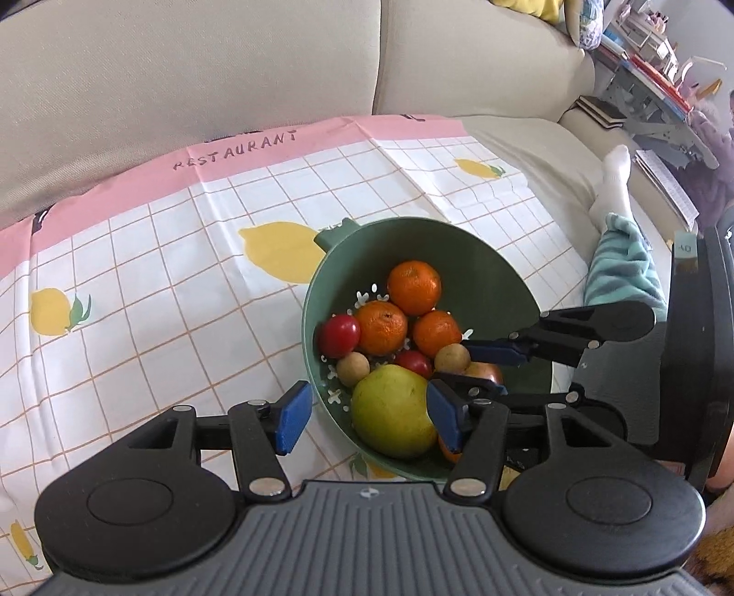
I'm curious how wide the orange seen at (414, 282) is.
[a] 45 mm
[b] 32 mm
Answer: a
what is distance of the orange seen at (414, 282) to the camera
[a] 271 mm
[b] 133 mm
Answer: a
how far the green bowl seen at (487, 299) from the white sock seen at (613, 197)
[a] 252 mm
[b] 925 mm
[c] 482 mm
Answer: c
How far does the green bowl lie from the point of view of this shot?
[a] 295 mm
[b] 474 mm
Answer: a
